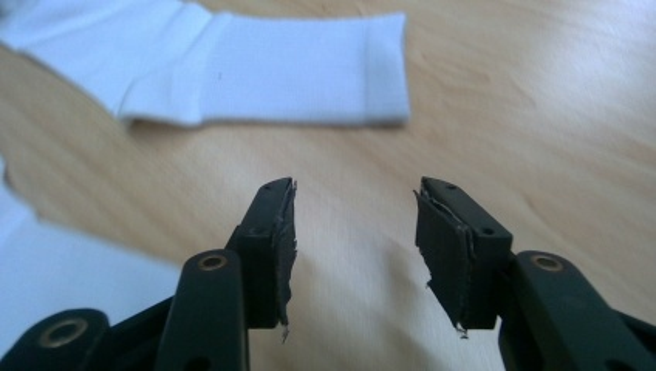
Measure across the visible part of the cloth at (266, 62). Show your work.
True size ≈ 20.3 cm
Endpoints: (42, 62), (403, 62)
Size in pixels = 403 - 42 = 361 px
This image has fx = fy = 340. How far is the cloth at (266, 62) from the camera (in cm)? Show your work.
Depth = focal length · true size / size in pixels = 340 · 20.3 / 361 = 19.1 cm
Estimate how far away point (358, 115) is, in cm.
16.4
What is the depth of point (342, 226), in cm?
14.1
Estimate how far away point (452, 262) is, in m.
0.078
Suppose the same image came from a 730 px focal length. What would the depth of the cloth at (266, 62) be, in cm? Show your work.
Depth = focal length · true size / size in pixels = 730 · 20.3 / 361 = 41.0 cm
